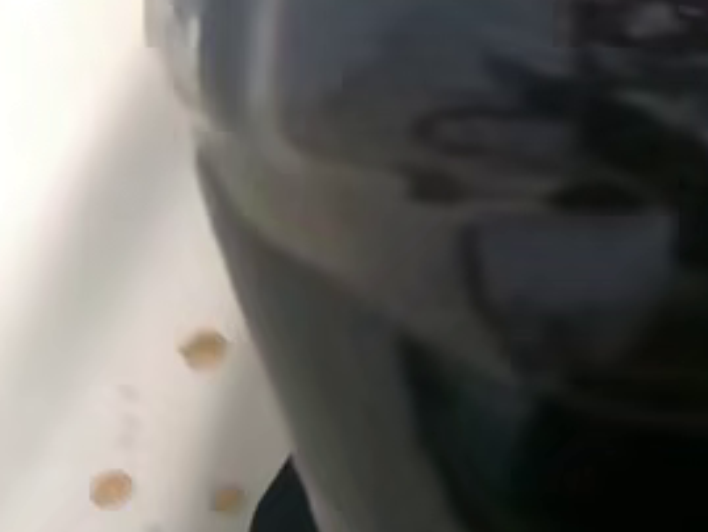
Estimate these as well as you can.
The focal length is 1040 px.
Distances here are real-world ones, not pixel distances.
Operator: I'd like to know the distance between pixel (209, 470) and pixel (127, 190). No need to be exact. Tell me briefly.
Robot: Roughly 61 millimeters in a straight line.
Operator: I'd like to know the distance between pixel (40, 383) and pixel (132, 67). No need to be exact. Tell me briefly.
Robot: Roughly 77 millimeters in a straight line.
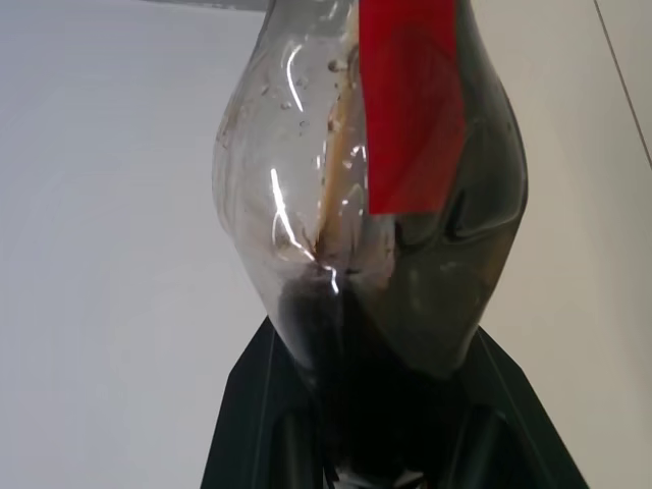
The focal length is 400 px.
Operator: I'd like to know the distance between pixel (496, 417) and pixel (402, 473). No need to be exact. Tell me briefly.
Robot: Roughly 18 millimeters in a straight line.
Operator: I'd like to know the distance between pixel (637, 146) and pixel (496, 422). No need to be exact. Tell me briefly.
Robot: Roughly 252 millimeters in a straight line.
